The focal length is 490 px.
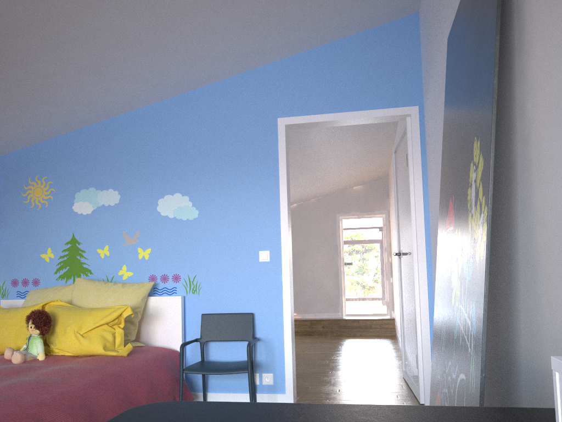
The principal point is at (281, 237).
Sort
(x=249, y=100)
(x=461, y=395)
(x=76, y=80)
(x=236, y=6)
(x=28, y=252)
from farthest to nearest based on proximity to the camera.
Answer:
(x=28, y=252)
(x=249, y=100)
(x=76, y=80)
(x=236, y=6)
(x=461, y=395)

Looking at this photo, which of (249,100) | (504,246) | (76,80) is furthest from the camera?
(249,100)

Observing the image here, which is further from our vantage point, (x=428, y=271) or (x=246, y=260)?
(x=246, y=260)

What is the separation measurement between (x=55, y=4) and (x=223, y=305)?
7.21 ft

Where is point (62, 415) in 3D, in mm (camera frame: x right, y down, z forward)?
(-981, 797, 2186)

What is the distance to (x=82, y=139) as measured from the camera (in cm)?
398

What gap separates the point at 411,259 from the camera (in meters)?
3.67

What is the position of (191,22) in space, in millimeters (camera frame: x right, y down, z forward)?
(-544, -1306, 2948)

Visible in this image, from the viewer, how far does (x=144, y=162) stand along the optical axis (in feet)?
12.7

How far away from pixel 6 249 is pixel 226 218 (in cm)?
191

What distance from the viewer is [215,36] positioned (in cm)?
317

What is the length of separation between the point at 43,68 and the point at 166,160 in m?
1.09

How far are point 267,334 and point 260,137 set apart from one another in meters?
1.49

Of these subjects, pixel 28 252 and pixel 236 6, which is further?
pixel 28 252

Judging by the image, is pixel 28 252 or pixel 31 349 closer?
pixel 31 349

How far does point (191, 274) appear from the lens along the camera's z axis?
3.74 m

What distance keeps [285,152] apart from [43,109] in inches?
70.2

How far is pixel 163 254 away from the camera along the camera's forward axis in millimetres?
3789

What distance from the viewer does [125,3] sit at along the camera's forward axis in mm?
2624

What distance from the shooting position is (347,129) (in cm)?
594

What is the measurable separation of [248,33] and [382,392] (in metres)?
2.82

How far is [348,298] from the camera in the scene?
9.98 m

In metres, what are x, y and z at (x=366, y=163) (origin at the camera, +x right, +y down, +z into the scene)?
(1.43, -1.24, 8.12)
